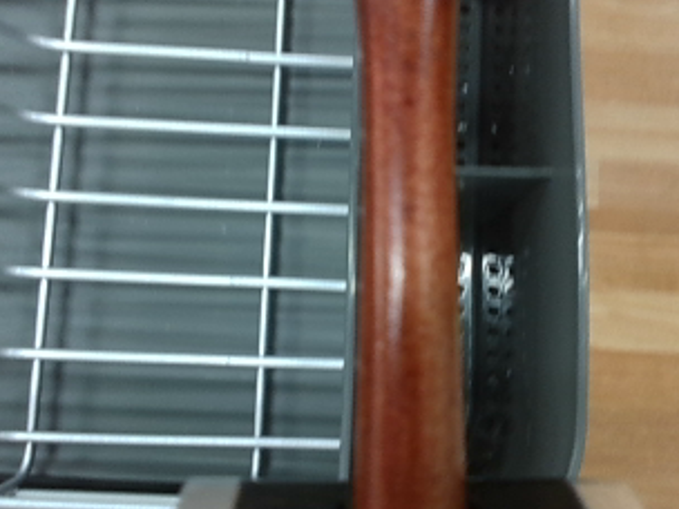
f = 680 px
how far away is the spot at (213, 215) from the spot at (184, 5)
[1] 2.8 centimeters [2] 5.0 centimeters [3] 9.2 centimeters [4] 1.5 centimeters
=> 3
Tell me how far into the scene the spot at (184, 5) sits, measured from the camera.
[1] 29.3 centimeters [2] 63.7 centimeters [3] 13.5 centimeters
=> 1
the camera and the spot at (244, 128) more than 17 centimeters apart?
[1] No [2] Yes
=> 2
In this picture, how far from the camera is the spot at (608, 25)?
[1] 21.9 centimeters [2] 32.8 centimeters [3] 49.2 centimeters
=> 2
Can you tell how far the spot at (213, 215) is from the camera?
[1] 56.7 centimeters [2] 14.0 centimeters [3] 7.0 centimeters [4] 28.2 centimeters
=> 4
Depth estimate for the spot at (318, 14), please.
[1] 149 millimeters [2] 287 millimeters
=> 2
